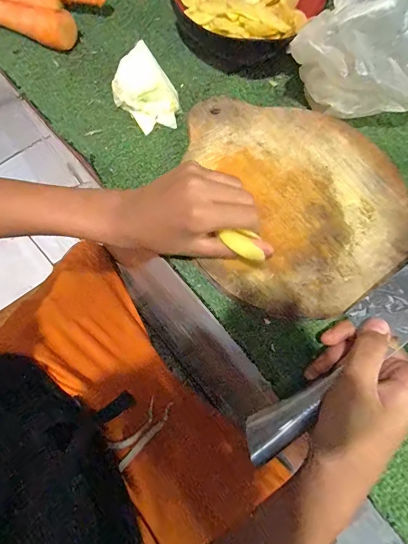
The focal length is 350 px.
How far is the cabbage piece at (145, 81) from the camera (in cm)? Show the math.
Endpoints: (125, 55), (175, 129)
Physical span ≈ 10.0 cm
Apparent span = sqrt((175 - 125)^2 + (129 - 55)^2) = 89 px
Distance = focal length * physical span / apparent span = 350 * 10.0 / 89 = 39.3 cm
